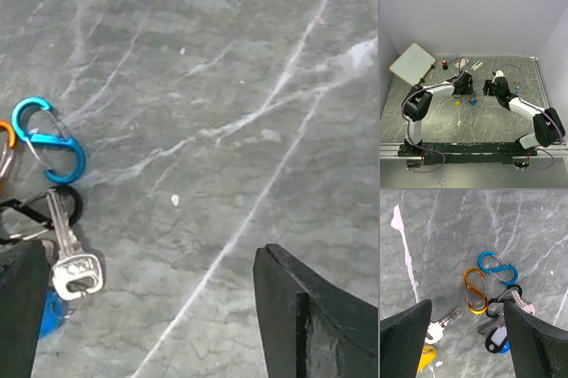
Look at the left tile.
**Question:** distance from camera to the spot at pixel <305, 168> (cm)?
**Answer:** That's 25.1 centimetres.

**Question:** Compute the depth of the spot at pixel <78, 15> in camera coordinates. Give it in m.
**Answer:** The spot at pixel <78, 15> sits about 0.286 metres away.

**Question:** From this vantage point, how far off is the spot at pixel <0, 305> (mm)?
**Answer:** That's 109 millimetres.

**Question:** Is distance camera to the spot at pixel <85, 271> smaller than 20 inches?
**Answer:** Yep.

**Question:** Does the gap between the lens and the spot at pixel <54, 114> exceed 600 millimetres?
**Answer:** Nope.

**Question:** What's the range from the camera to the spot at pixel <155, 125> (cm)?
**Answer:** It's 26.8 centimetres away.

